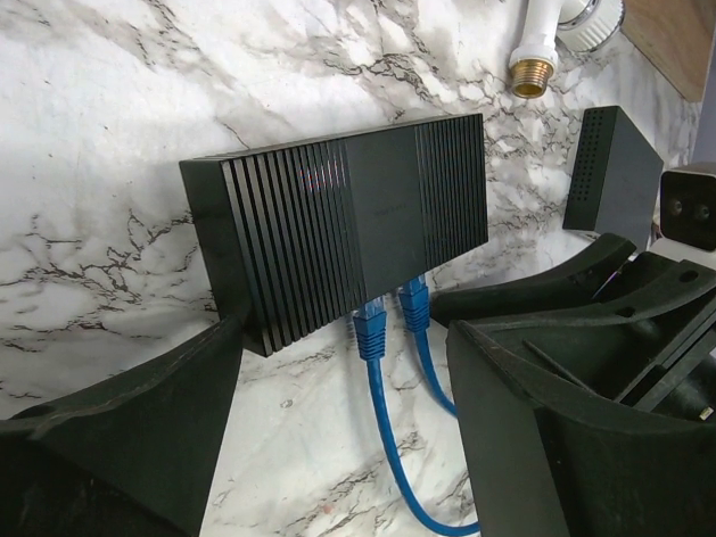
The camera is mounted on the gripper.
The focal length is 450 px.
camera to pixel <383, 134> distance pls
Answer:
171 mm.
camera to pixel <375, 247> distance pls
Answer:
177 mm.
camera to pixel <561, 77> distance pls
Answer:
323 mm.
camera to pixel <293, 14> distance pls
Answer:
167 mm.
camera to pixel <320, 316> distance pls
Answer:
163 mm.
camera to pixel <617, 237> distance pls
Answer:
253 mm.
